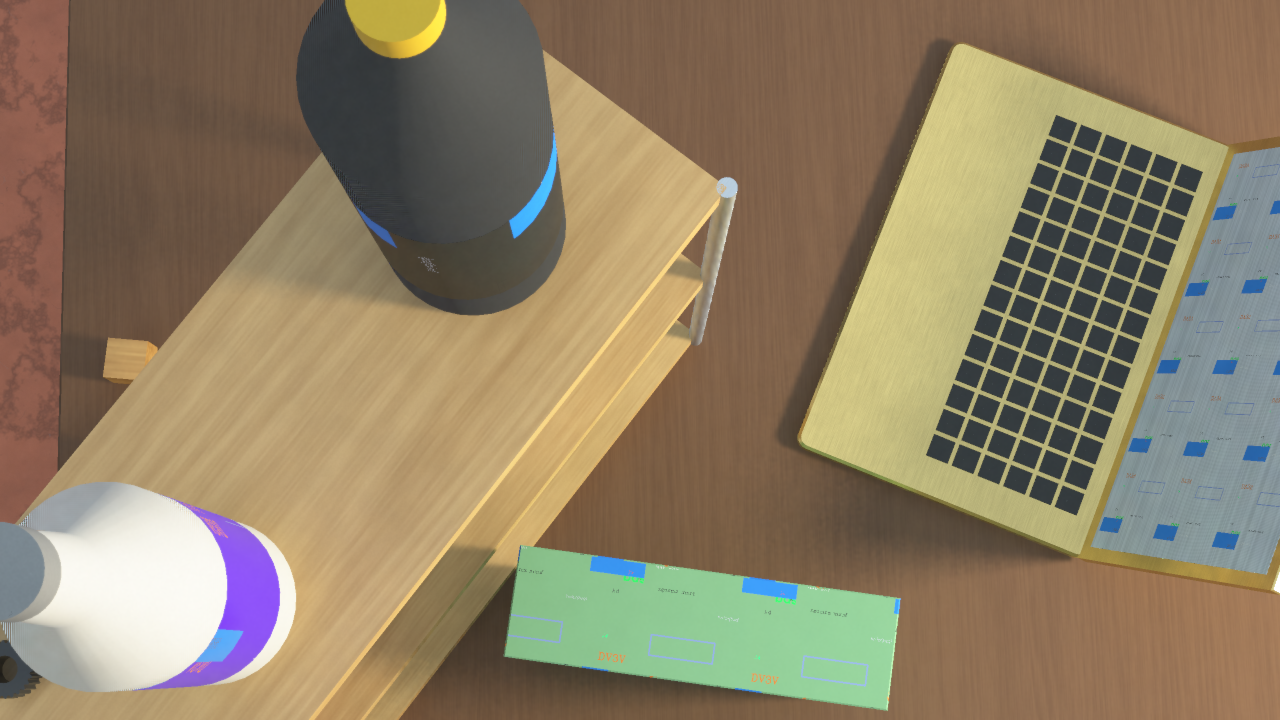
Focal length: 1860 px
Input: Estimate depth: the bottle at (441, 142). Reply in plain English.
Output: I'd say 0.63 meters.
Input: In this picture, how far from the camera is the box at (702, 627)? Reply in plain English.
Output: I'd estimate 1.00 meters.
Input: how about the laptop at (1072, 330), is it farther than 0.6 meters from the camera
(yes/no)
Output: yes
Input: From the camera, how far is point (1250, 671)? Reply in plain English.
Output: Somewhere near 1.28 meters.
